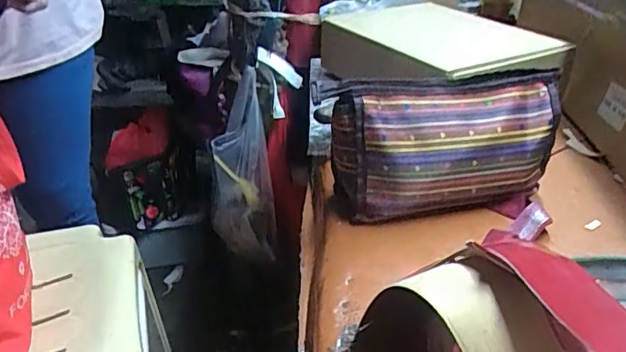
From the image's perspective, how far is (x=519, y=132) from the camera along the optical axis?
1.583 ft

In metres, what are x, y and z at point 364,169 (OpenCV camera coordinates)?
(0.046, -0.006, 0.471)

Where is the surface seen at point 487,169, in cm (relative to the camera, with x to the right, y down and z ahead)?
(15.9, -0.6, 48.0)

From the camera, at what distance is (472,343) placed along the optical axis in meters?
0.29

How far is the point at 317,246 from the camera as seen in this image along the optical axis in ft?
1.64

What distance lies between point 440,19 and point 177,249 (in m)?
0.93

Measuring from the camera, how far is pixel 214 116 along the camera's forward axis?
1.13 meters

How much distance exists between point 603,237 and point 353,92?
26.0cm

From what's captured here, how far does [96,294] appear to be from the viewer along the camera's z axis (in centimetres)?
73.4

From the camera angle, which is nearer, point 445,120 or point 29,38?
point 445,120

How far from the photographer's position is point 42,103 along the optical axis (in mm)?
824

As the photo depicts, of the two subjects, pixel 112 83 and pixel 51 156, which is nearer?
pixel 51 156

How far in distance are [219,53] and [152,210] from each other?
1.437ft

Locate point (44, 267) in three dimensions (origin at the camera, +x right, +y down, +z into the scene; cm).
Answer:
(-40.8, 13.9, 80.0)

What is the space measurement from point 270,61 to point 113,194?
22.30 inches

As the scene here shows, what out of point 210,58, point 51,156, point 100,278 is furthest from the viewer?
point 210,58

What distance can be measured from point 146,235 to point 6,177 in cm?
74.6

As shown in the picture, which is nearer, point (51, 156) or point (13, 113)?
point (13, 113)

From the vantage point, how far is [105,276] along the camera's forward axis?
30.02 inches

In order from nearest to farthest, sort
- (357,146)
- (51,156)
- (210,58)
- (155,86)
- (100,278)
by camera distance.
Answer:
1. (357,146)
2. (100,278)
3. (51,156)
4. (210,58)
5. (155,86)

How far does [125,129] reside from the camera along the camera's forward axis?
4.450 feet

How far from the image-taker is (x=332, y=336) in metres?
0.38

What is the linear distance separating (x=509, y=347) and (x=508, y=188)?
0.754ft
